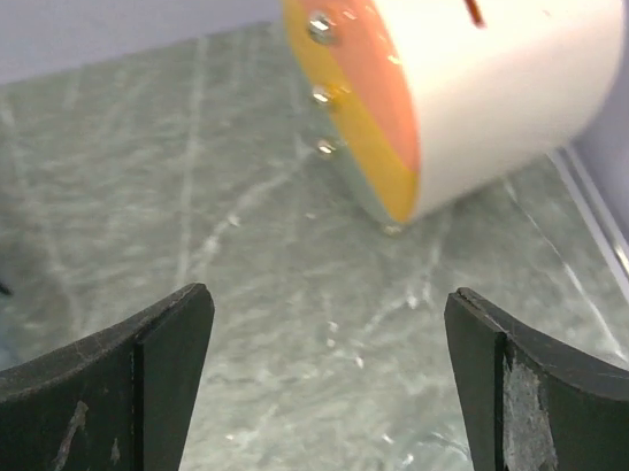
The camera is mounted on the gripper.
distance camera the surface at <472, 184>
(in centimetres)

37.5 cm

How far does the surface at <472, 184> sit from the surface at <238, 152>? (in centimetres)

26.9 cm

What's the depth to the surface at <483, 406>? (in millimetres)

107 mm

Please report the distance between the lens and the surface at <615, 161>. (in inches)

19.6 in

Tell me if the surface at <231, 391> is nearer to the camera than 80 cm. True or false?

true

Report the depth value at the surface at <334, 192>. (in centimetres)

52.0 cm

